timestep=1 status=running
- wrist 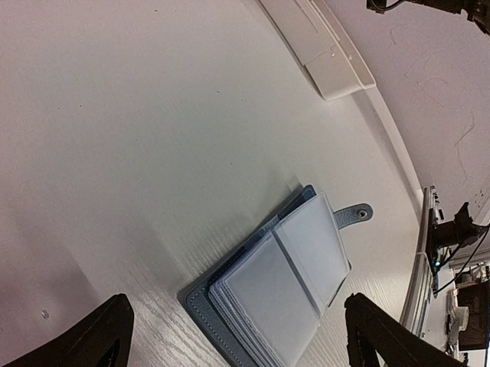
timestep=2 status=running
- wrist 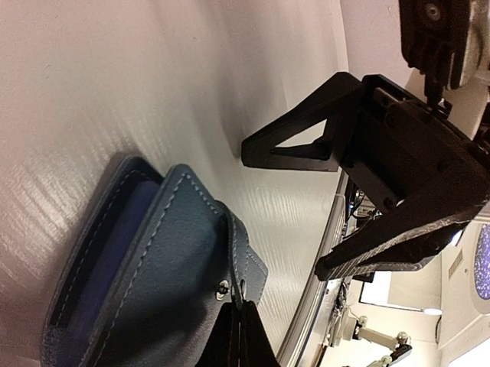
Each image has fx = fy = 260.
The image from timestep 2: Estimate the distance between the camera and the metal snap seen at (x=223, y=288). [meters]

About 0.094 m from the camera.

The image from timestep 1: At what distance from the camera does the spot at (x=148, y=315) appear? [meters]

Estimated at 0.126 m.

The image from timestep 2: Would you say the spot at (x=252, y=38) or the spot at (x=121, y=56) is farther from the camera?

Probably the spot at (x=252, y=38).

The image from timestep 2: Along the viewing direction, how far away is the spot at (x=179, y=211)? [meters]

It's roughly 0.074 m from the lens.

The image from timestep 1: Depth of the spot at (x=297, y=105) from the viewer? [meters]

I'd estimate 0.288 m.

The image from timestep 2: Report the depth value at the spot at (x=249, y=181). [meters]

0.152 m, roughly.

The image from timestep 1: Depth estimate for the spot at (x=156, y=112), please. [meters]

That's 0.169 m.

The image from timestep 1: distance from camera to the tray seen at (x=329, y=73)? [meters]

Close to 0.311 m.

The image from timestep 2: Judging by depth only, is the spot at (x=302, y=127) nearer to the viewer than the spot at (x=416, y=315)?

Yes.

